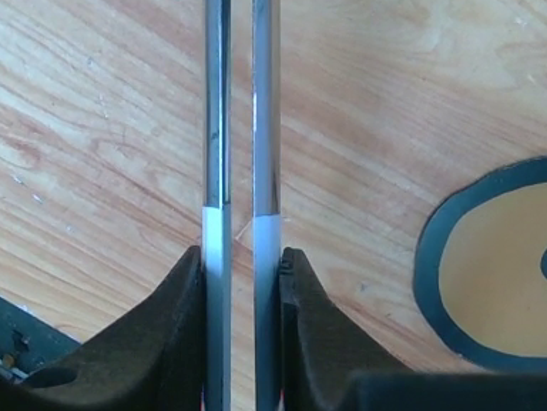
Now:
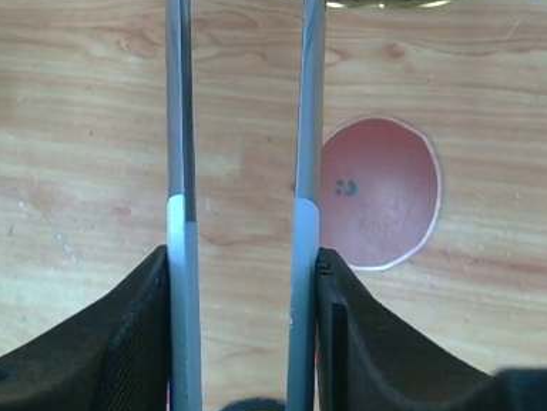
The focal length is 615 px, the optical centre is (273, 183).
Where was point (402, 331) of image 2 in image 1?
on the gripper
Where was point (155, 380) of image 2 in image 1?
on the gripper
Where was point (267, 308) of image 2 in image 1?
out of view
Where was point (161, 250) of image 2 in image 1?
on the gripper
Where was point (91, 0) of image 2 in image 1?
out of view
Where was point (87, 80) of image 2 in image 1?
out of view
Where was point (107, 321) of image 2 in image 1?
on the gripper
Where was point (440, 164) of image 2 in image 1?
out of view
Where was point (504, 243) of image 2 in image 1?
out of view
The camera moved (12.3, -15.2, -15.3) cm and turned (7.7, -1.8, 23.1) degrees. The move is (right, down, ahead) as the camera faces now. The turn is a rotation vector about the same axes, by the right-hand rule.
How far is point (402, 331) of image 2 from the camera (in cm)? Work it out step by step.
In image 1: it moves with the camera, so can't triangulate
Depth by eye ≈ 9.4 cm
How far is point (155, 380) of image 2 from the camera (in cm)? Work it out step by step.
In image 1: it moves with the camera, so can't triangulate
Depth by eye ≈ 11.3 cm
